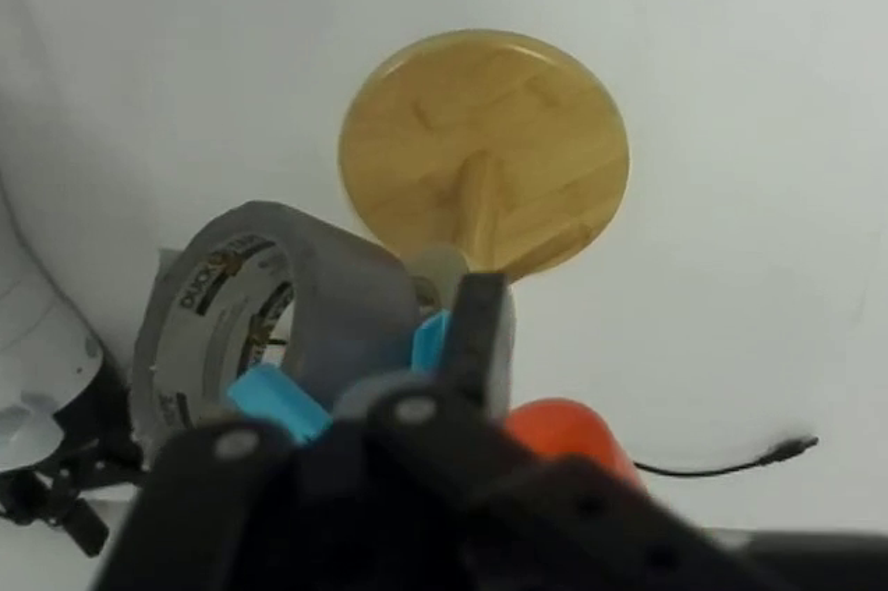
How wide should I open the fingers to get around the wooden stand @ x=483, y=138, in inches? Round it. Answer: 6in
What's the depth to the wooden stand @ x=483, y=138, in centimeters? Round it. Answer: 57cm
